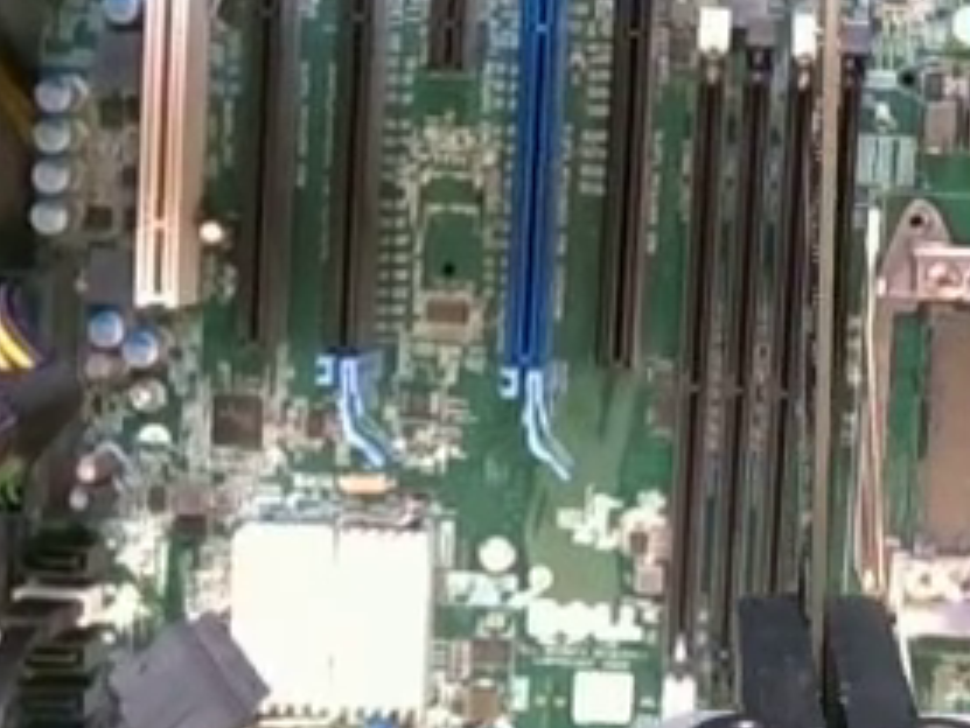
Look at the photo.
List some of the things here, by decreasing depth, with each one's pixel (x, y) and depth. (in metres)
- black RAM slot: [695, 442], 0.314 m
- black RAM slot: [793, 236], 0.313 m
- black RAM slot: [747, 215], 0.311 m

